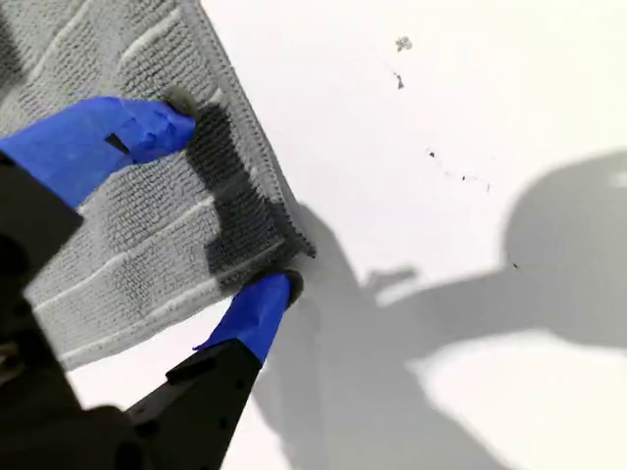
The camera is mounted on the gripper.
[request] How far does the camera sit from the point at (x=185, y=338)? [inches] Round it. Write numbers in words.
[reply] Seven inches.
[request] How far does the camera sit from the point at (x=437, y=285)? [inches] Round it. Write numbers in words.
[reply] Five inches.
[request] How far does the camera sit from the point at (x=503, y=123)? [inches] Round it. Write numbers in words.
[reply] Four inches.
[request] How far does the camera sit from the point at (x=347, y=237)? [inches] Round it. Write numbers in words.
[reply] Six inches.
